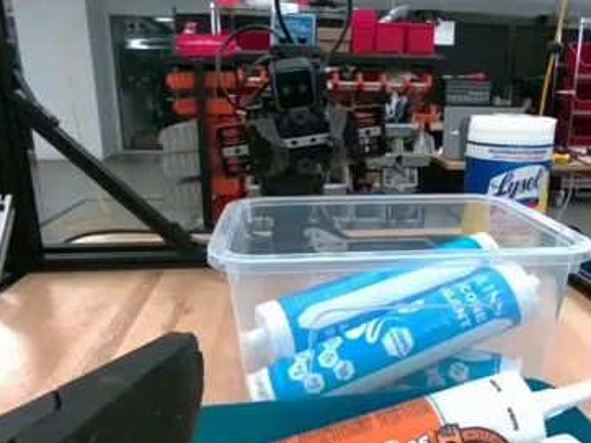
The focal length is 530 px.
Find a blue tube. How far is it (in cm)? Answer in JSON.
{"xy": [482, 303], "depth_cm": 36.1}
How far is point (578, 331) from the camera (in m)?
0.56
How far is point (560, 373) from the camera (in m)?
0.48
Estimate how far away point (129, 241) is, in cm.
79.8
